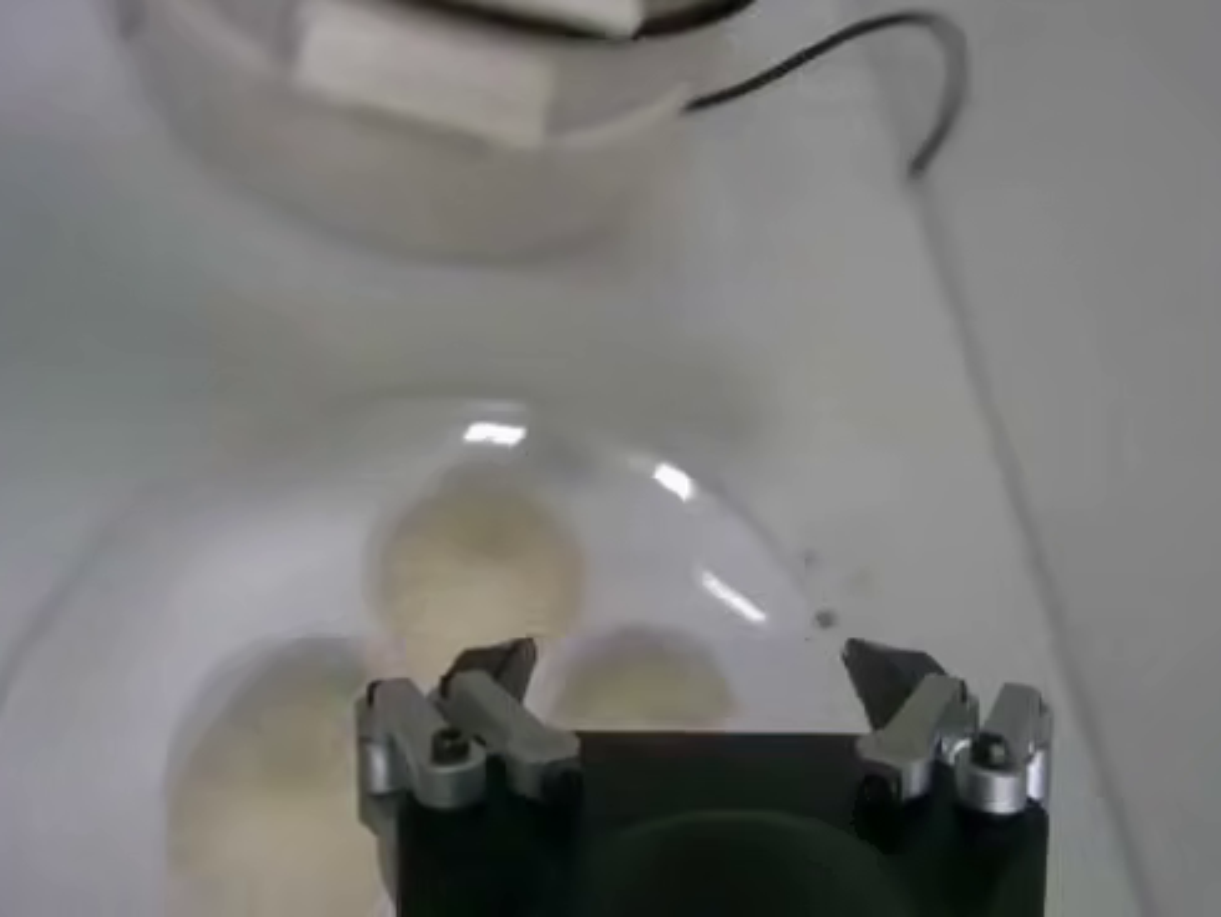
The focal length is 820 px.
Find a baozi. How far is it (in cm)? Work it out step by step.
Location: (477, 561)
Endpoints: (371, 596), (568, 533)
Size in pixels = sqrt((568 - 371)**2 + (596 - 533)**2) = 207 px
Actual size ~ 8.3 cm
Depth = focal length * actual size / size in pixels = 820 * 8.3 / 207 = 32.9 cm
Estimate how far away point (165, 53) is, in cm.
36.8
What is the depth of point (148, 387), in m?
0.321
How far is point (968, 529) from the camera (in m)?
0.418
